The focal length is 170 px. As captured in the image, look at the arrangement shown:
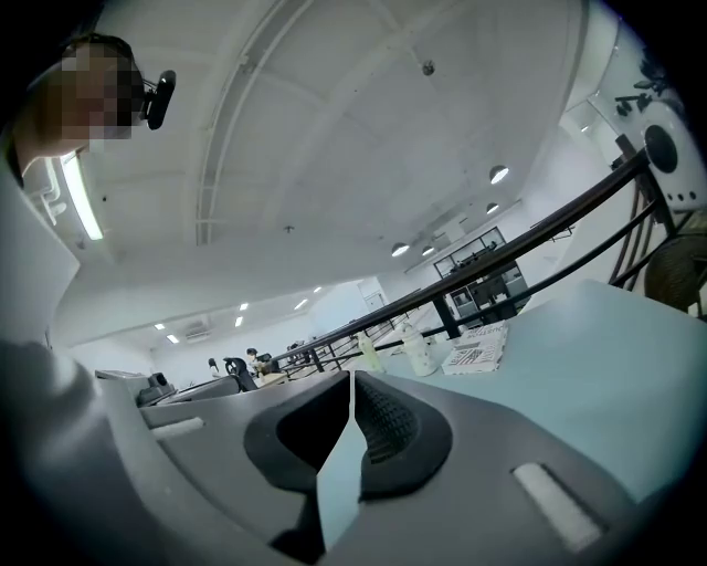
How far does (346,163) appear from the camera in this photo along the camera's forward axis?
2.706 m

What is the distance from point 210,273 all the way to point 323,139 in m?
3.013

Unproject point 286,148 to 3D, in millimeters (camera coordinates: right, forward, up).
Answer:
(-1002, 1992, 2087)

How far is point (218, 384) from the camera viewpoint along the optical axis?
145 mm

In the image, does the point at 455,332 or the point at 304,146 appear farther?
the point at 304,146

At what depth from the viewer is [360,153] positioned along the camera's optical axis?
2606mm

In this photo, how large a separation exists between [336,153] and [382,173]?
1.279 meters

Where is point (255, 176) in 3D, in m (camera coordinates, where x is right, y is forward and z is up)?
(-1.554, 2.157, 1.773)

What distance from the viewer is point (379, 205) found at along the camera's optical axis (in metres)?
4.299

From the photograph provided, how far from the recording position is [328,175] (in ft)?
9.236

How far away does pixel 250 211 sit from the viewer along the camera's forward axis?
2715 mm

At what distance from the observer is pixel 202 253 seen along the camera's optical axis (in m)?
2.480

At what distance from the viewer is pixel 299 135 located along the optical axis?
6.183ft

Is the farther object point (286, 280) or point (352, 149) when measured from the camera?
point (286, 280)

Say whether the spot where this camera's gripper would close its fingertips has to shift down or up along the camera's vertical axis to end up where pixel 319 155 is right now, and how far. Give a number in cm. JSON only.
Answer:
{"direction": "up", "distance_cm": 227.0}

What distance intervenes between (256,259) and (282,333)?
2.894 meters

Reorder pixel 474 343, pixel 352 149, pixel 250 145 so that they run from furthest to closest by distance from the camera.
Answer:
pixel 352 149 → pixel 250 145 → pixel 474 343

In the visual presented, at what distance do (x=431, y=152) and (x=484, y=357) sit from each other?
14.693 feet

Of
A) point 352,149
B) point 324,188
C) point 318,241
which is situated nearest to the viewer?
point 352,149

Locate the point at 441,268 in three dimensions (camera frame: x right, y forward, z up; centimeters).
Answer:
(317.9, 563.5, 70.7)

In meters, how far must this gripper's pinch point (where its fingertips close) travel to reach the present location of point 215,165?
2.837

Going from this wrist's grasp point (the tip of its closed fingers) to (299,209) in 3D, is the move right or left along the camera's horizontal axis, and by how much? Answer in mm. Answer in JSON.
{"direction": "left", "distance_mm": 1140}

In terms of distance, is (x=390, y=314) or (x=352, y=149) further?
(x=352, y=149)

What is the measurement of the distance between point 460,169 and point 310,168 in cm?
425.9

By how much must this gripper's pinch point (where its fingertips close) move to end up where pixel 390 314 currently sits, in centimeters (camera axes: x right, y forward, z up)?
(23.3, 89.3, -11.1)

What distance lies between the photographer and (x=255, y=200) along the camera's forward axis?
2574mm

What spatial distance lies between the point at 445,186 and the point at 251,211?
17.915 ft
